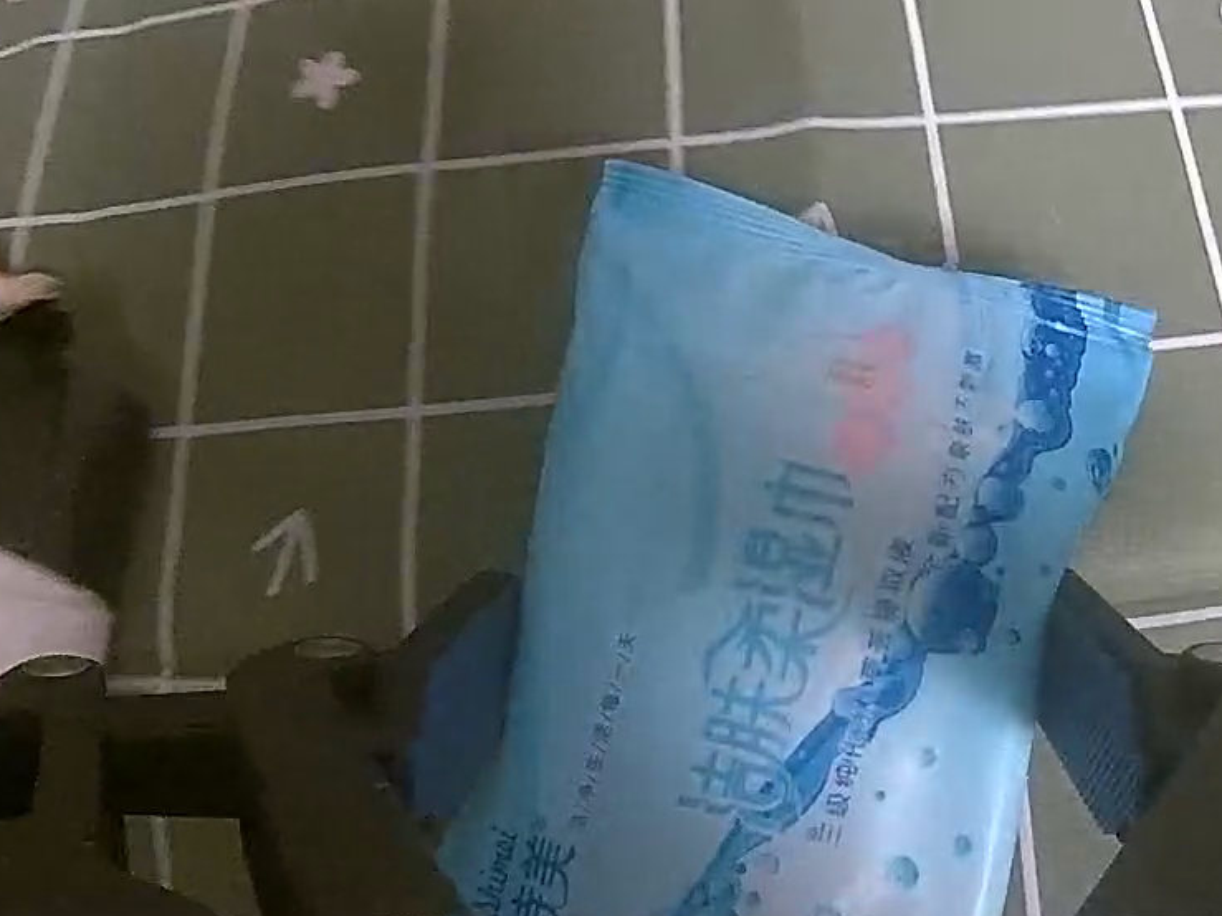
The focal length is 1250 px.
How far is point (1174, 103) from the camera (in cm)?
22.8
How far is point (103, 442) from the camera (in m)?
0.195
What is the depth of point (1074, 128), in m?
0.228
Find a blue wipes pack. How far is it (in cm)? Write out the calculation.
Location: (827, 477)
Edges: (532, 545), (1036, 677)
Size in pixels = √((1036 - 532)² + (677 - 545)²) = 521 px
Actual size ≈ 5.3 cm
Distance = focal length · actual size / size in pixels = 1250 · 5.3 / 521 = 12.7 cm
